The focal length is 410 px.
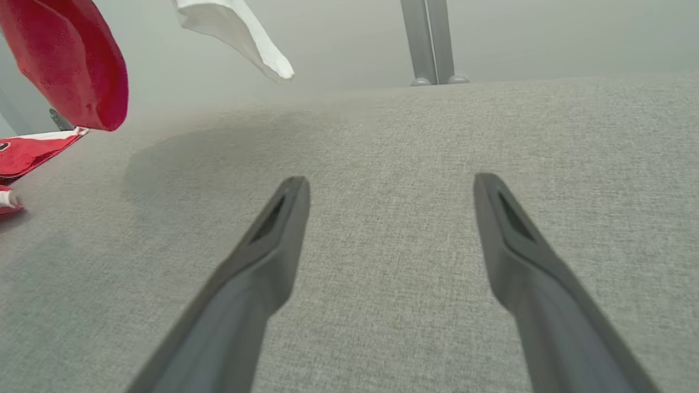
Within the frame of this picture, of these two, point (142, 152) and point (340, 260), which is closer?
point (340, 260)

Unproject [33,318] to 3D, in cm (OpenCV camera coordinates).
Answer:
(-19.6, 7.5, 27.1)

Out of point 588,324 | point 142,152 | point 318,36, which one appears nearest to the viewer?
point 588,324

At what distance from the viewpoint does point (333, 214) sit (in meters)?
0.264

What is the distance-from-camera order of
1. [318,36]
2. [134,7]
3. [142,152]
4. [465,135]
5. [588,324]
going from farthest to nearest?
[134,7] > [318,36] > [142,152] > [465,135] > [588,324]

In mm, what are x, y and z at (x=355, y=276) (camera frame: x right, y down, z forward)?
(4, 41, 221)

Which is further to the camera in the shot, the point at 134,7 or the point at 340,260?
the point at 134,7

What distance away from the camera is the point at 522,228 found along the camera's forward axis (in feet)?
0.286

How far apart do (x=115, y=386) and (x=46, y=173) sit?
0.345 meters

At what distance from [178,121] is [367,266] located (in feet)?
1.138

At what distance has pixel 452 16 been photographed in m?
0.619

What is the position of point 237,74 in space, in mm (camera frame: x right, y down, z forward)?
(-236, -258, 865)

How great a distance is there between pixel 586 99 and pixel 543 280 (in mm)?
287

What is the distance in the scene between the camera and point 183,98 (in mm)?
975

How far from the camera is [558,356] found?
2.57 inches

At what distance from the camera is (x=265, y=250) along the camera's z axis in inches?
3.33

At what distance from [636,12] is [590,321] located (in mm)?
638

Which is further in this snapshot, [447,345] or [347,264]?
[347,264]

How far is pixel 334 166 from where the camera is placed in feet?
1.007

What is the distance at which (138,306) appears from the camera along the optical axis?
0.824 ft

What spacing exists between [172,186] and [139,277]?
9.8 cm

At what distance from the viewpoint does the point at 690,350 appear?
0.495 ft

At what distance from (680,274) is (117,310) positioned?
292mm
